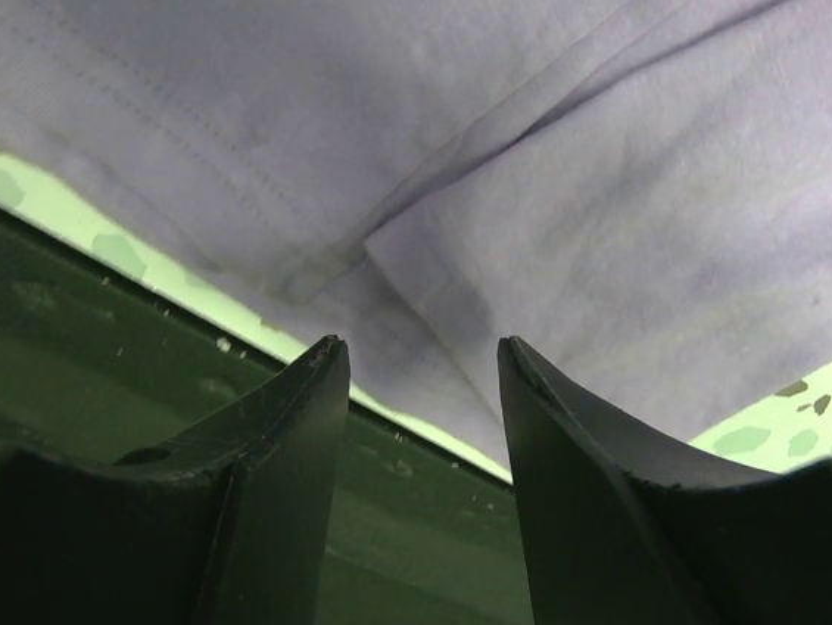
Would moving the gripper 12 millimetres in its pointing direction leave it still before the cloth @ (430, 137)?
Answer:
Yes.
